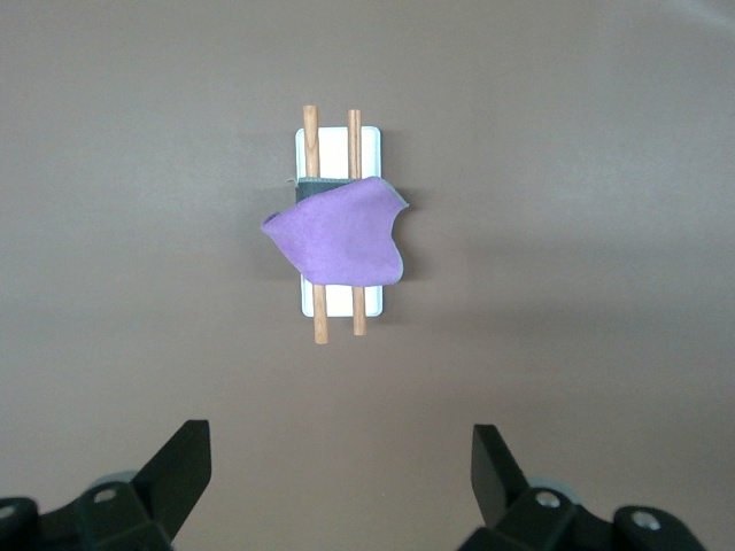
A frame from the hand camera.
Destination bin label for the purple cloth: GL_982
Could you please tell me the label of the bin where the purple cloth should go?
The purple cloth should go in the bin labelled GL_982.
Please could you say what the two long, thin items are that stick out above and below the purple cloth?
Two wooden rods
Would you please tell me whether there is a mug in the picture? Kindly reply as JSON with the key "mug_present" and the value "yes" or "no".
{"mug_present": "no"}
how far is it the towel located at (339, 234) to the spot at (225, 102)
0.259 m.
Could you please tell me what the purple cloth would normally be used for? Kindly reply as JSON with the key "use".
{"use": "wiping or drying surfaces"}
